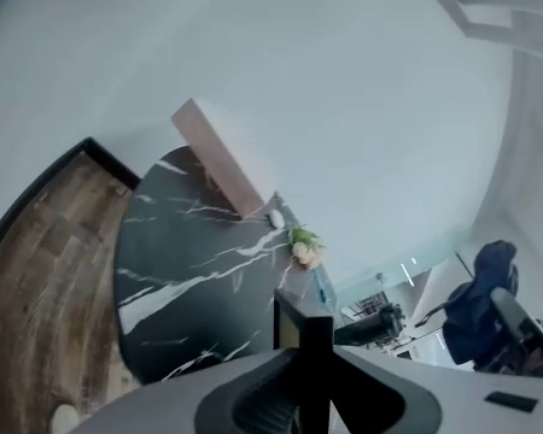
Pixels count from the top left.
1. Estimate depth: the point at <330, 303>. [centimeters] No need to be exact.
roughly 59 centimeters
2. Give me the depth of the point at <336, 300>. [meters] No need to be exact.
roughly 0.68 meters
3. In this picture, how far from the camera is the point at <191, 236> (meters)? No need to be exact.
roughly 0.23 meters
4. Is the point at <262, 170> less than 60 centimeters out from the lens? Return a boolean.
true
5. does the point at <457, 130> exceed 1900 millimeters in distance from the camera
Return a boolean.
false
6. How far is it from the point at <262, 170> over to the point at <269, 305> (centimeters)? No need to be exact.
roughly 30 centimeters
